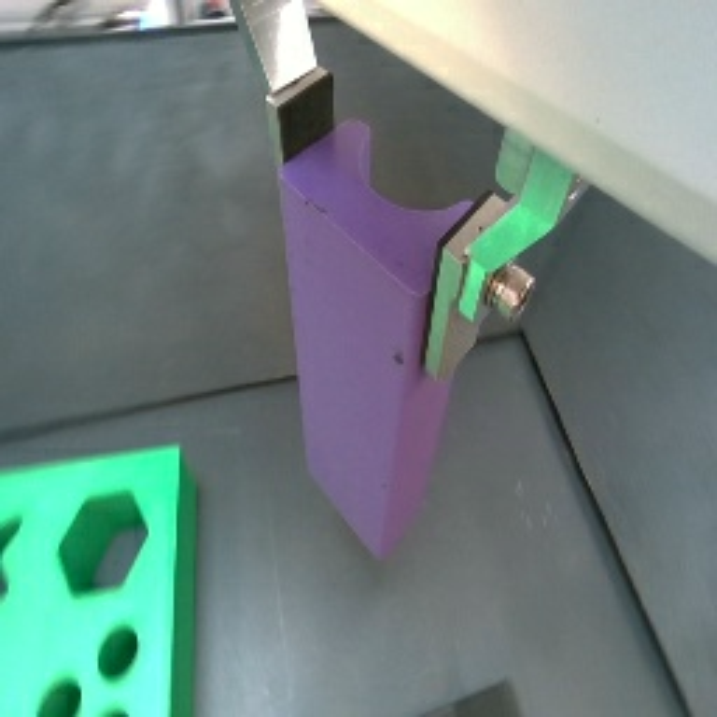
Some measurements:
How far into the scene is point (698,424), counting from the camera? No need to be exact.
31 cm
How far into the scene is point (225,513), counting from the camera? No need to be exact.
33 cm
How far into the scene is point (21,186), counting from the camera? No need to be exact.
31 cm
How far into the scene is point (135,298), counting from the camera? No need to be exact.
34 cm
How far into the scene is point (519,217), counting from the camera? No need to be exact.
10 cm
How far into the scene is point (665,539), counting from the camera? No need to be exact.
30 cm
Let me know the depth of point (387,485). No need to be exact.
18 cm
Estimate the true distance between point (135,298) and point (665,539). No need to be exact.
41 cm
